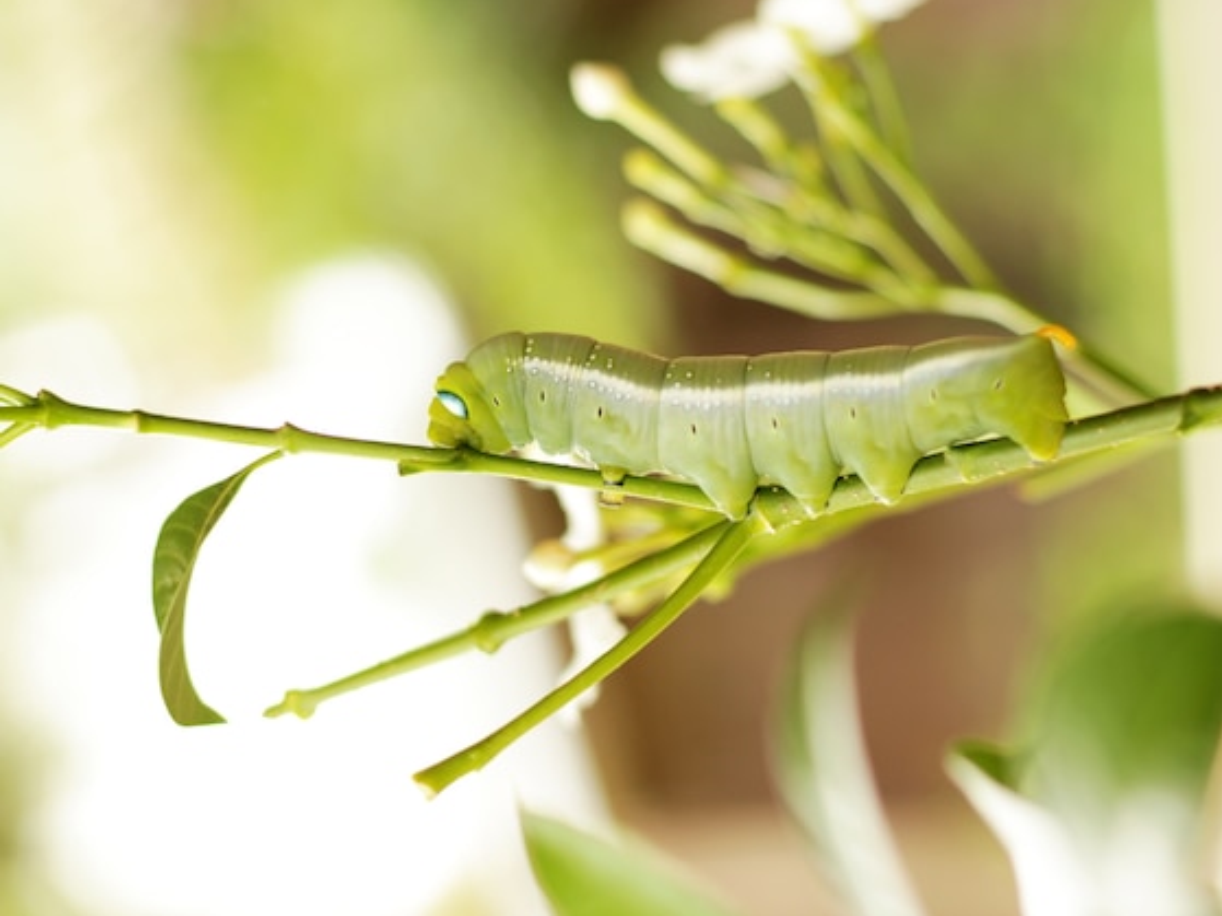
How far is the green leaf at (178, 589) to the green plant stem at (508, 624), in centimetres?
approximately 3.5 cm
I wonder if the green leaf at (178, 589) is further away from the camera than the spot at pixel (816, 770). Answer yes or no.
no
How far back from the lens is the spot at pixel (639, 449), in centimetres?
approximately 26.3 cm
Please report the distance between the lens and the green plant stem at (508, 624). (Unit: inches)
approximately 8.6 in
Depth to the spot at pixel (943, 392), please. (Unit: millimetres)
approximately 251 mm
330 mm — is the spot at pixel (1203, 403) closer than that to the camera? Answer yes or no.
yes
